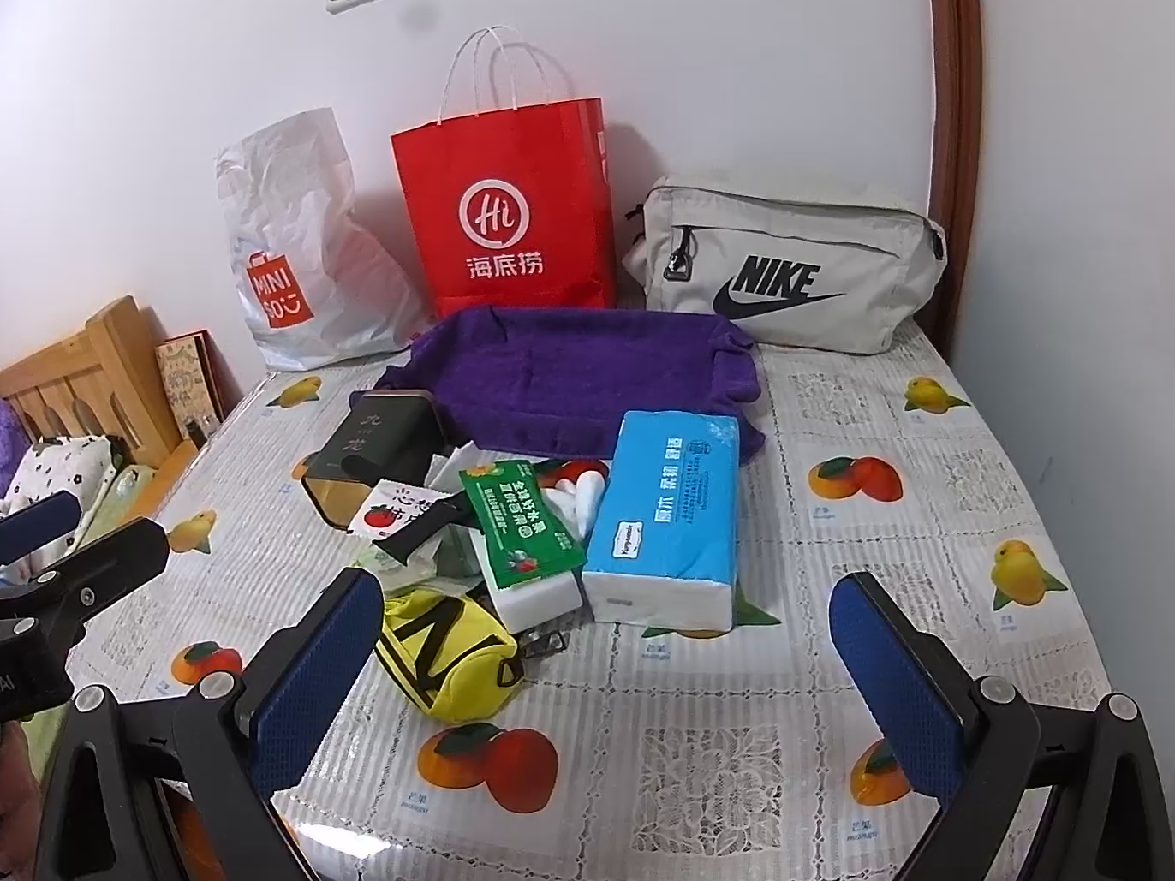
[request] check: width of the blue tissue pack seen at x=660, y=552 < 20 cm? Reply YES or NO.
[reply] YES
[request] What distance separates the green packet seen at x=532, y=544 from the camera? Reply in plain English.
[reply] Looking through the camera, the green packet seen at x=532, y=544 is about 31.1 cm away.
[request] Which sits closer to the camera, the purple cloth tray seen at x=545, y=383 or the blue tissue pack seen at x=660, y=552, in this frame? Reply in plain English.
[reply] Between the purple cloth tray seen at x=545, y=383 and the blue tissue pack seen at x=660, y=552, the one more in the foreground is the blue tissue pack.
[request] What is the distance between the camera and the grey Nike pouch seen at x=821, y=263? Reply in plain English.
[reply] The camera sees the grey Nike pouch seen at x=821, y=263 at a depth of 51.8 cm.
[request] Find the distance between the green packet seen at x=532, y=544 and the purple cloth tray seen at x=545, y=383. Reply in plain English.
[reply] Measured in 3D, the distance from the green packet seen at x=532, y=544 to the purple cloth tray seen at x=545, y=383 is 26.2 cm.
